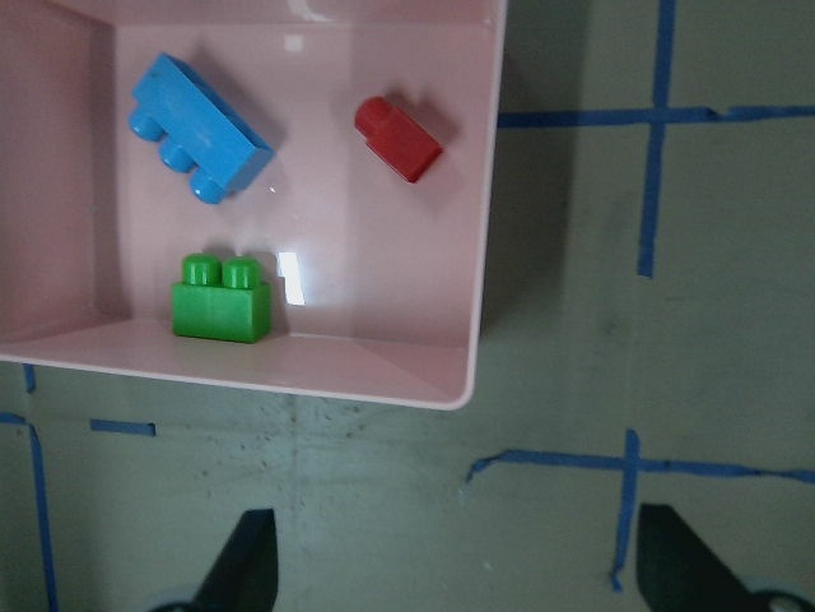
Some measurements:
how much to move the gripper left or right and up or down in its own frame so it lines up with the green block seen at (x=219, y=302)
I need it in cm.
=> 14.7 cm to the left, 3.1 cm up
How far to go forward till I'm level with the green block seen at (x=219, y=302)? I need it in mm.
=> about 261 mm
